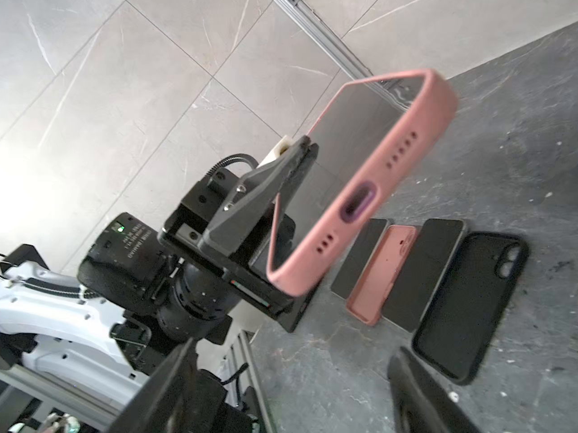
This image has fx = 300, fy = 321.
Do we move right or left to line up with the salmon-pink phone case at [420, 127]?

Right, as far as I can tell.

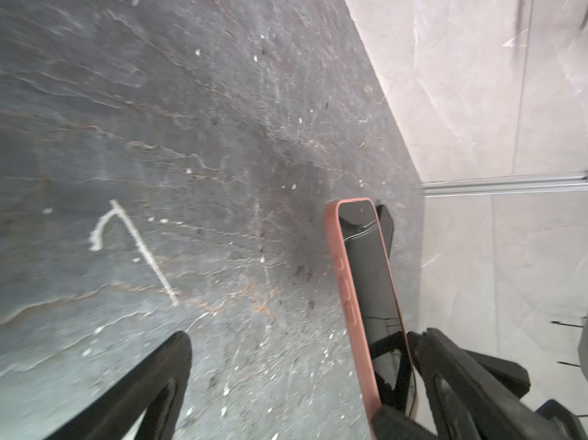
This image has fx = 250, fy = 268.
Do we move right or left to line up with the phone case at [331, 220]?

Right, as far as I can tell.

